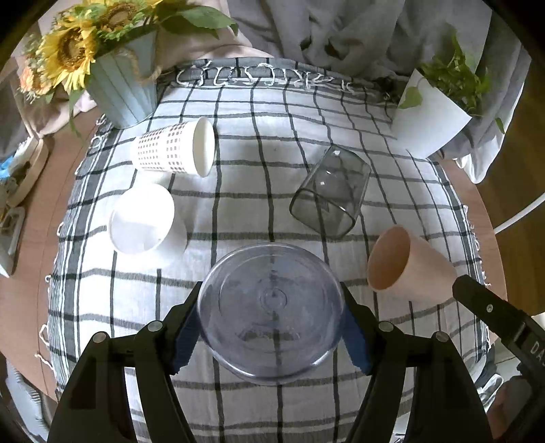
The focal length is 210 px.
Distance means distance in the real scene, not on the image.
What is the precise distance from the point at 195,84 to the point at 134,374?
0.49 m

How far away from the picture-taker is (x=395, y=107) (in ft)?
1.18

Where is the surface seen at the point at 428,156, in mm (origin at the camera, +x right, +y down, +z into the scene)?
(342, -162, 338)

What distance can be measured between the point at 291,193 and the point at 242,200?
6.0 centimetres

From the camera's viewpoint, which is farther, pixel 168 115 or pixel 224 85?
pixel 224 85

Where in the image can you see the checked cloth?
[255, 211]

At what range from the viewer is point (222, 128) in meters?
0.28

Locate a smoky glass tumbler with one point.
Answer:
(330, 191)

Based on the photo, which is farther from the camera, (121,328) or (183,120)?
(183,120)

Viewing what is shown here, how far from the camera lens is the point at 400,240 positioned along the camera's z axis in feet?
0.62

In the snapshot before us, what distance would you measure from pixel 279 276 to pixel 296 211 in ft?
0.49

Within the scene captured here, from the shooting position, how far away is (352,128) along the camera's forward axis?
1.070 ft

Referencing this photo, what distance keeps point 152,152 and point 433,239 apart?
1.327ft

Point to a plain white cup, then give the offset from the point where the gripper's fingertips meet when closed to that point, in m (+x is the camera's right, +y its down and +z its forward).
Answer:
[143,218], offset (-0.114, -0.046, 0.033)

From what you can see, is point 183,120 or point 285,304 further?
point 183,120

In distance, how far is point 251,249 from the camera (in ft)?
0.32

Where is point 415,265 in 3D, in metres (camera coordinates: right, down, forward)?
(0.132, 0.031, 0.157)

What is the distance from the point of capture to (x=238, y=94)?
32.9cm

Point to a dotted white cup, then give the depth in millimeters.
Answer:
(174,147), 192 millimeters

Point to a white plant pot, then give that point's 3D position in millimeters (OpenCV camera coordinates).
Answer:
(433,119), at (279, -192, 240)

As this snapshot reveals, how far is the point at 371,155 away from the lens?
30.4cm

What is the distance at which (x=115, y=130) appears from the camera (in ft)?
0.89

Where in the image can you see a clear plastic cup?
[271, 307]
